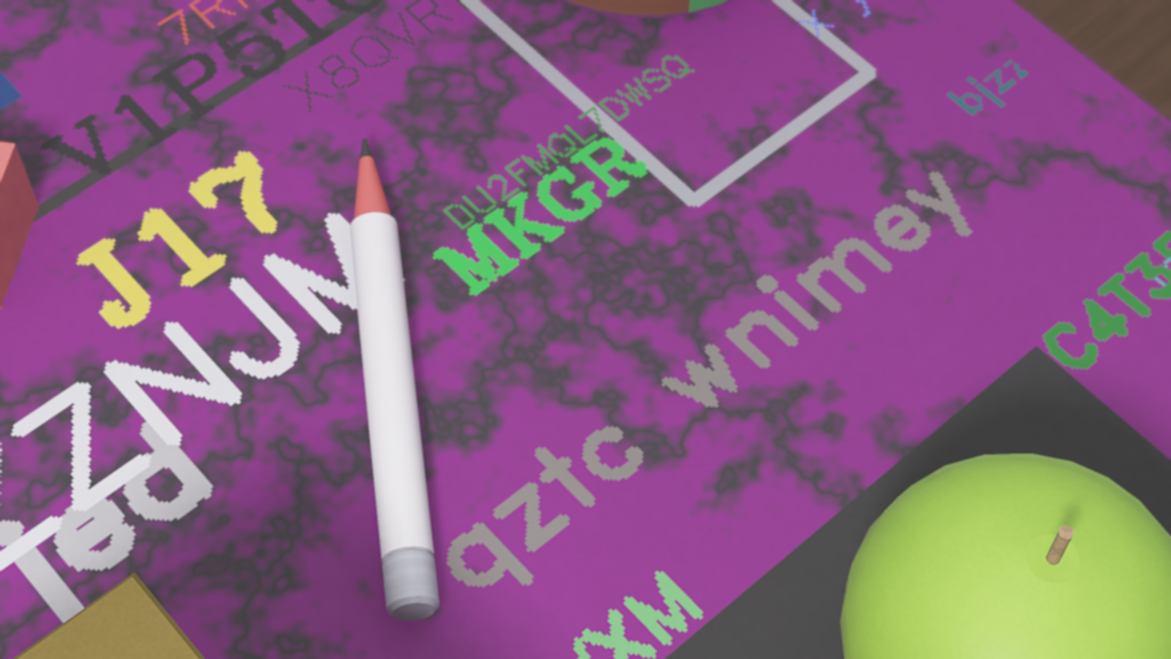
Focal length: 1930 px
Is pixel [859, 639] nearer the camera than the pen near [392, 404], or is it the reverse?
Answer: pixel [859, 639]
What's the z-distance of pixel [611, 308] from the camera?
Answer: Depth: 42.9 cm.
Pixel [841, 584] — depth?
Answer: I'd estimate 39.4 cm.
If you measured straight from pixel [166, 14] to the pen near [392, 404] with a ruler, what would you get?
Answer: 13.2 cm or so.
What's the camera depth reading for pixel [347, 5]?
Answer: Around 47.5 cm.
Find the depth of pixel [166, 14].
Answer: About 47.3 cm.
